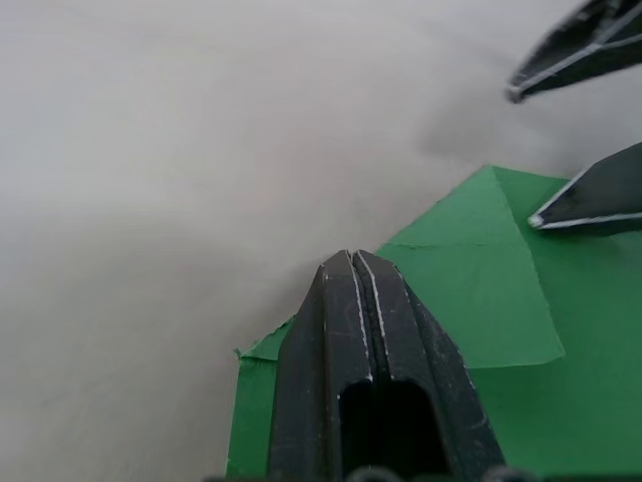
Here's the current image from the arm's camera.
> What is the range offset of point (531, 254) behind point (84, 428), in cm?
Around 2.5 cm
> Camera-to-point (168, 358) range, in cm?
Around 9.2 cm
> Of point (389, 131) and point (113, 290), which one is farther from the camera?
Point (389, 131)
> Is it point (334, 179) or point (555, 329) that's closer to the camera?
Point (555, 329)
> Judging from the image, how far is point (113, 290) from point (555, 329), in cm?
Around 11.0 cm
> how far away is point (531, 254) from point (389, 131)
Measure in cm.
Around 6.1 cm
